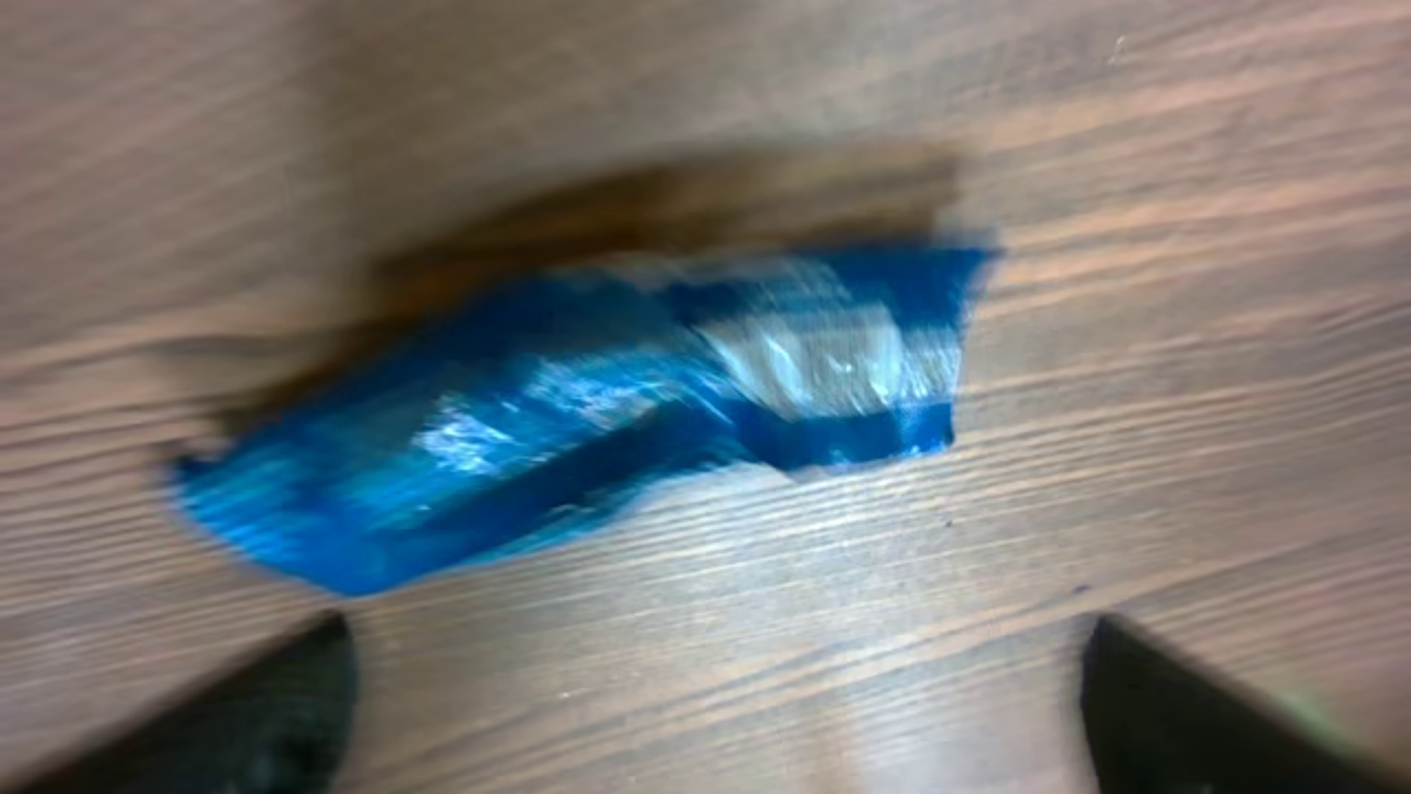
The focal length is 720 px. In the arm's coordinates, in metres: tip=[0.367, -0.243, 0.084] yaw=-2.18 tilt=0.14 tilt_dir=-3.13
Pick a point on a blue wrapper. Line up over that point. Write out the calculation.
Blue wrapper: pixel (620, 376)
Spot straight below the gripper: (682, 425)
Offset right in the picture ≈ -0.011 m
Offset up in the picture ≈ 0.011 m
Picture right, in the arm's axes = (cos(yaw), sin(yaw)) = (cos(-2.18), sin(-2.18)) = (-0.572, -0.820)
Picture up, in the arm's axes = (-sin(yaw), cos(yaw)) = (0.820, -0.572)
Move = offset right × picture right + offset up × picture up = -0.011 × (-0.572, -0.820) + 0.011 × (0.820, -0.572) = (0.015, 0.003) m
Goal = tip + move = (0.367, -0.243) + (0.015, 0.003) = (0.382, -0.240) m
Distance to move = √(0.015² + 0.003²) = 0.015 m
Lined up already (within 0.02 m)? 0.015 < 0.02, so yes
